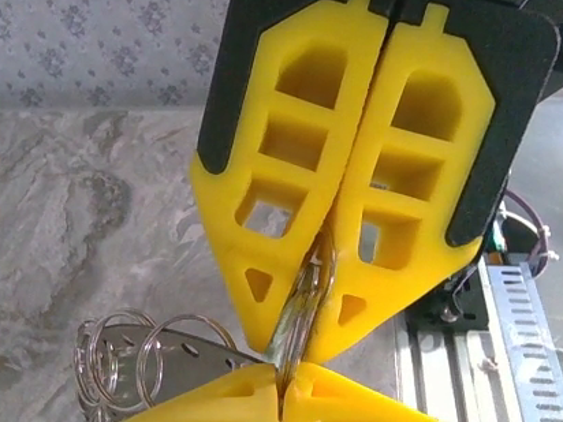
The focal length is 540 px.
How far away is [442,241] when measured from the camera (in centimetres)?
9.3

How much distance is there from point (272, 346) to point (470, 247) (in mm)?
39

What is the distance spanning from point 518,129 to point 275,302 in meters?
0.05

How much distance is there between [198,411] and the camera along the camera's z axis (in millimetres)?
73

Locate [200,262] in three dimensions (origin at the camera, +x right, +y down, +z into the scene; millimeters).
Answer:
(-82, 52, 537)

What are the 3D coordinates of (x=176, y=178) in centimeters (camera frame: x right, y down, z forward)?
(-12.4, -3.9, 63.3)

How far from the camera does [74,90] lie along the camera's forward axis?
826mm

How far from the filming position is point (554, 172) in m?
0.60

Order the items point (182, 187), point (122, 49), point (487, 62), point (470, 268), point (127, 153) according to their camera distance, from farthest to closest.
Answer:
point (122, 49) → point (127, 153) → point (182, 187) → point (470, 268) → point (487, 62)

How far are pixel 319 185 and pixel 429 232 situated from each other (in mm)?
21

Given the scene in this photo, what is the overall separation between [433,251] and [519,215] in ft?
1.68

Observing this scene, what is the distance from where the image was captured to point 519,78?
86mm

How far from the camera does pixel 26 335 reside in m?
0.49

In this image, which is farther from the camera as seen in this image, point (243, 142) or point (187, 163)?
point (187, 163)

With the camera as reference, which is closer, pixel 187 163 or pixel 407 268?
pixel 407 268

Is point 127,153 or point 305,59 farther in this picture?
point 127,153

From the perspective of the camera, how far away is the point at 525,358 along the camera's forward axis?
0.44 meters

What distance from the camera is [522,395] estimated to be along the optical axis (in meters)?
0.42

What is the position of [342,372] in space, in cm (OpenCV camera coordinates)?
(5.0, 13.2, 44.5)

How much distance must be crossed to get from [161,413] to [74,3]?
77.3cm

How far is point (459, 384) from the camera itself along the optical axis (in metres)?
0.43

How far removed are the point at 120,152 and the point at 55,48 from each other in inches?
9.29

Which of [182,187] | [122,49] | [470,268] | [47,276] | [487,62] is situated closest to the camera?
[487,62]
